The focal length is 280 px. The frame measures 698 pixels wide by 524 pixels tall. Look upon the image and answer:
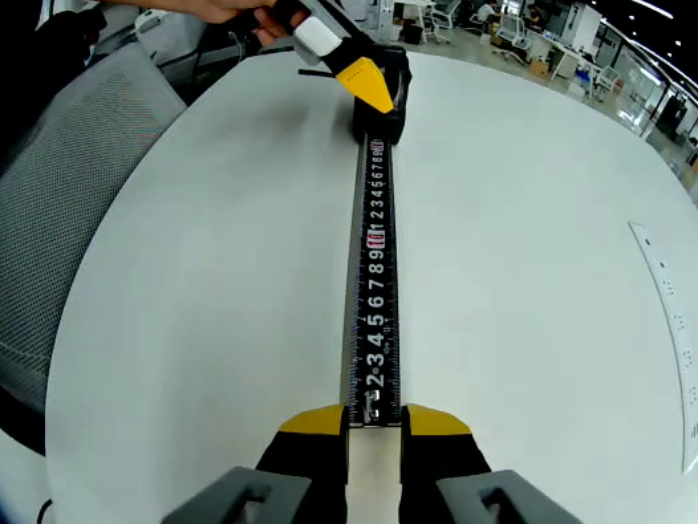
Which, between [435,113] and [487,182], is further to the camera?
[435,113]

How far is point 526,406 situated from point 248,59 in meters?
0.652

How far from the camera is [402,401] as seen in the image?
0.126 metres

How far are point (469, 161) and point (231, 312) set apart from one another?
218 millimetres

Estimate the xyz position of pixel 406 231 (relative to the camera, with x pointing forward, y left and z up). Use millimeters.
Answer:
(178, -37, 20)

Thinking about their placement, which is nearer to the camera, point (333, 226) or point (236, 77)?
point (333, 226)

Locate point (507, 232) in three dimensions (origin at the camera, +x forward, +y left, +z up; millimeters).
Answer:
(177, -113, 22)

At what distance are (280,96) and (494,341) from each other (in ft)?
1.135

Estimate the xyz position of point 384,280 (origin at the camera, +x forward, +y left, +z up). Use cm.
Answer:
(14.9, -1.9, -1.0)

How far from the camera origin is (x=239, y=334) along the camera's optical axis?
0.146 m

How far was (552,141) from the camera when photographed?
247mm

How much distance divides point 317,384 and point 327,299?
0.047 metres

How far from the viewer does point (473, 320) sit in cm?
14.6

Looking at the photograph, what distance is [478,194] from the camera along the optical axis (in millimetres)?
196

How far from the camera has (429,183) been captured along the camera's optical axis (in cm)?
20.1

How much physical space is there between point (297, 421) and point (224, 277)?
0.108m

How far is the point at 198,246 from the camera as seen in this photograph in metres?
0.177

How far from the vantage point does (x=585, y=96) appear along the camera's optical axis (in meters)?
2.408

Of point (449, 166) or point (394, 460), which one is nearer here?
point (394, 460)

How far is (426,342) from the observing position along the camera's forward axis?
0.465ft

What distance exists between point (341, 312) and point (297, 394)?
51 mm

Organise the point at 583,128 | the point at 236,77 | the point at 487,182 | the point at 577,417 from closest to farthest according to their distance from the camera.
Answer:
the point at 577,417, the point at 487,182, the point at 583,128, the point at 236,77

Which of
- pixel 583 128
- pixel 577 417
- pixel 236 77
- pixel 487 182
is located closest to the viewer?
pixel 577 417
